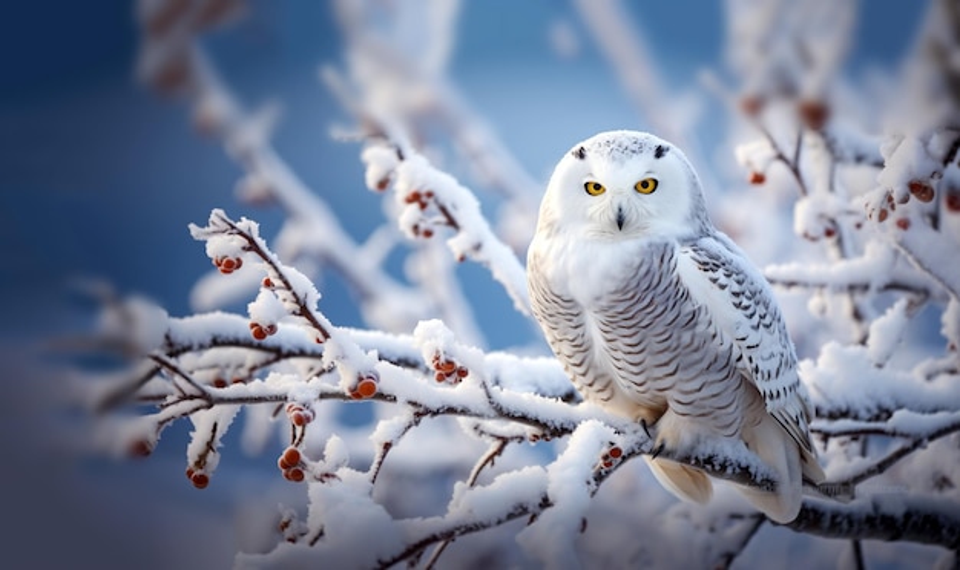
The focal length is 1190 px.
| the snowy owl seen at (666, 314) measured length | 55cm. |
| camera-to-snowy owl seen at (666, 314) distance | 149cm. |
